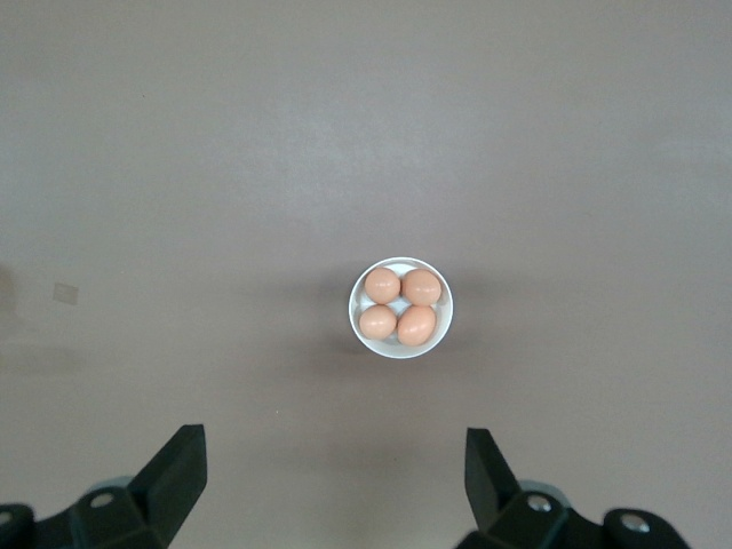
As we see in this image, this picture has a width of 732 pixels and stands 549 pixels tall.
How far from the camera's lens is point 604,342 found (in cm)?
56.8

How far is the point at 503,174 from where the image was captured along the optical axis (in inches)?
21.07

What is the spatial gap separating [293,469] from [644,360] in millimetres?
484

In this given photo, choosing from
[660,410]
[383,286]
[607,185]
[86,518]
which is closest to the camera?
[86,518]

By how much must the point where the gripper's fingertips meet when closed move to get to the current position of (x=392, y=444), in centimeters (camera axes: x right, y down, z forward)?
(4.3, 16.3, 42.1)

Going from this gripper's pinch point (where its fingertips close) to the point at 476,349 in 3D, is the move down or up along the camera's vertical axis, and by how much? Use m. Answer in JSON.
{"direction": "down", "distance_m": 0.034}

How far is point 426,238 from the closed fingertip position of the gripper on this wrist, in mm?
404

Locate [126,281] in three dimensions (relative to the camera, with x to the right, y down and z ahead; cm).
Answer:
(-30.2, 0.7, 54.8)

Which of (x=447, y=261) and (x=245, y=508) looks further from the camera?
(x=245, y=508)

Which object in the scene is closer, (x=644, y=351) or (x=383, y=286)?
(x=383, y=286)

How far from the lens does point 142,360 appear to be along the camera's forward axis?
564mm

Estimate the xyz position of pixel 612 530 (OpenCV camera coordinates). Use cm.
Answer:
(5.2, 5.5, 9.4)

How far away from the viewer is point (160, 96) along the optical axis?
1.694ft

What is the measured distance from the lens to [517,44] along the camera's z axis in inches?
20.19

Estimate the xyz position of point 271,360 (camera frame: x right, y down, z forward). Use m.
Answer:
(-0.124, 0.108, 0.566)

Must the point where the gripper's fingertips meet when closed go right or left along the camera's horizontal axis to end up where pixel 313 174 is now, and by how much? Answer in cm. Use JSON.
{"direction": "left", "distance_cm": 5.5}

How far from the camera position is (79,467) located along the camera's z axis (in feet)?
1.915

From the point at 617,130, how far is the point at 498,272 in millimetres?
221

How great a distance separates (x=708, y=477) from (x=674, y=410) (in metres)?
0.112

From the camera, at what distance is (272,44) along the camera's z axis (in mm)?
510

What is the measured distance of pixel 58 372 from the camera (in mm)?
564

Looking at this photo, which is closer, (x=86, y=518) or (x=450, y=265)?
(x=86, y=518)

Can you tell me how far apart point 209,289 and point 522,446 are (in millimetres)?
456

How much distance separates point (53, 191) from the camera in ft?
1.741

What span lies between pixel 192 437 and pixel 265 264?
42.1 centimetres

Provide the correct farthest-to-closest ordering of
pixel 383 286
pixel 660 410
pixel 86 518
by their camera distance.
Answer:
pixel 660 410 > pixel 383 286 > pixel 86 518

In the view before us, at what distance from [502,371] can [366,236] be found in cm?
24.8
